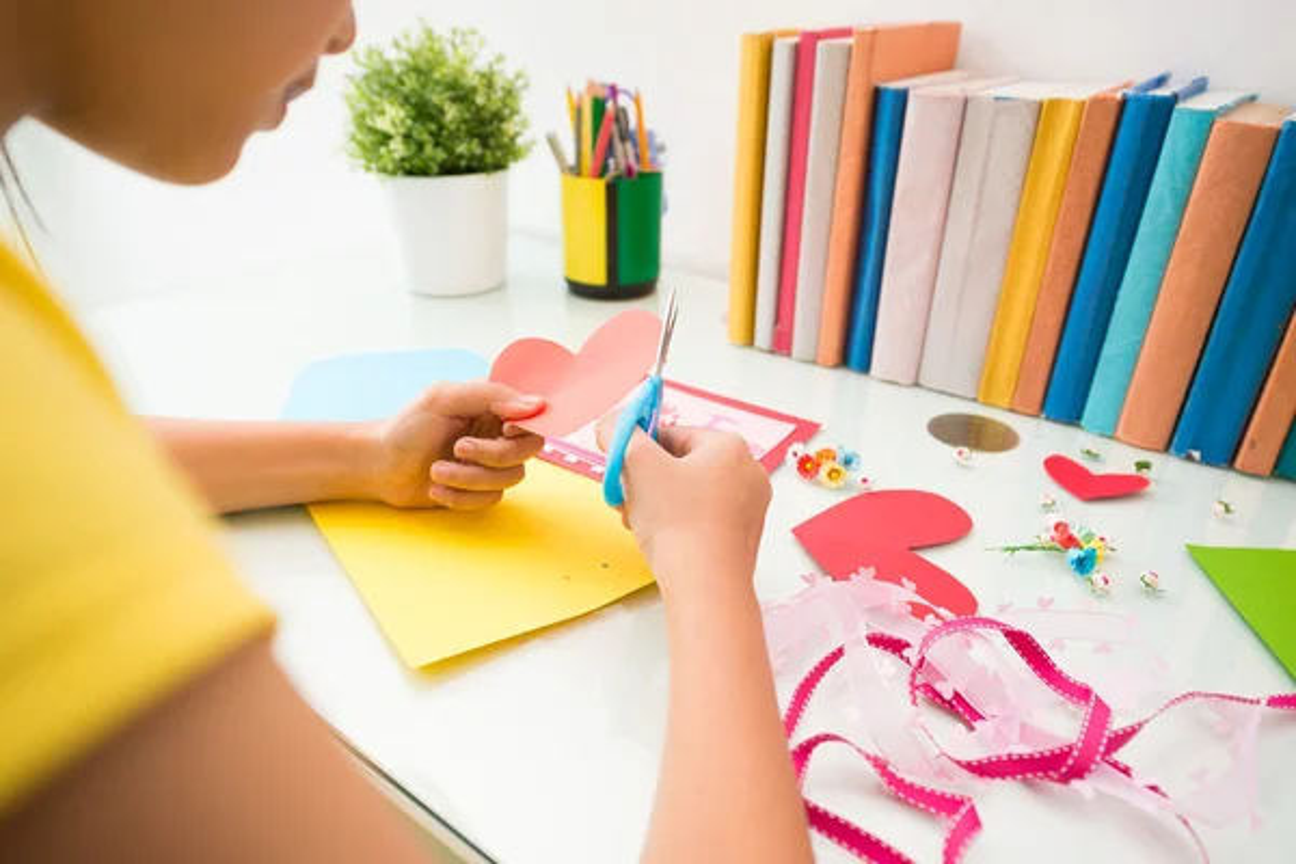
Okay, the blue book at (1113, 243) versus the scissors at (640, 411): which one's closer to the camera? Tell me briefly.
It looks like the scissors is nearer.
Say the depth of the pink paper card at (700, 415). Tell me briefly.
It's about 74.6 centimeters away.
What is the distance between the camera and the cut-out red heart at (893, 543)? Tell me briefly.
Its depth is about 60.7 centimeters.
